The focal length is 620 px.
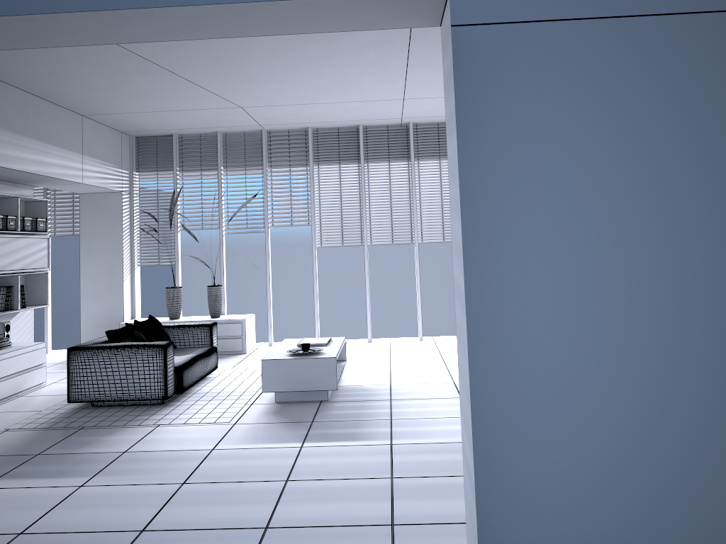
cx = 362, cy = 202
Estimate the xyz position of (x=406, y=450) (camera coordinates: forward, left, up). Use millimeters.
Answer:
(4028, -281, -1602)

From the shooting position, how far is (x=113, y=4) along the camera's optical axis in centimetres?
265

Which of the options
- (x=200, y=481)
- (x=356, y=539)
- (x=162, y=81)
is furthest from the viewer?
(x=162, y=81)

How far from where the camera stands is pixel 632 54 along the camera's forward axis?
2.55 m

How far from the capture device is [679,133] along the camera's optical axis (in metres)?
2.52

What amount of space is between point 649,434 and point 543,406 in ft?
1.39

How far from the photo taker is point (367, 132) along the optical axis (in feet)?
29.4

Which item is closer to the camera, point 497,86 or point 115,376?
point 497,86

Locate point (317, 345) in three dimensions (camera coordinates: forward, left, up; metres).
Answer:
(6.00, 0.43, -1.37)

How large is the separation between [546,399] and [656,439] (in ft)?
1.48

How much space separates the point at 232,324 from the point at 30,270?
247cm

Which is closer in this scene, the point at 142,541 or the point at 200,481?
the point at 142,541

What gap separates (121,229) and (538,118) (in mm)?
7317

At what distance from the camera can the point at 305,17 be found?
242 centimetres

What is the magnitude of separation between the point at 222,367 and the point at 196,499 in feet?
12.8

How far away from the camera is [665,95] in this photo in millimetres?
2532

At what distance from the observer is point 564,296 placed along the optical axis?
249cm

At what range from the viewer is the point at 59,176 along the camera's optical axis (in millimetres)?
7007

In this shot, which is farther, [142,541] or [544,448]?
[142,541]

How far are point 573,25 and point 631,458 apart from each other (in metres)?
1.74

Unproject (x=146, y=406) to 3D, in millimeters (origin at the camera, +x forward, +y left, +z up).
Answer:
(5495, 1905, -1793)

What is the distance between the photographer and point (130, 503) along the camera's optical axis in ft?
11.0

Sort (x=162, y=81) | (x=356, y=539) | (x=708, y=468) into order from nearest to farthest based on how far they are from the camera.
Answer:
(x=708, y=468) < (x=356, y=539) < (x=162, y=81)
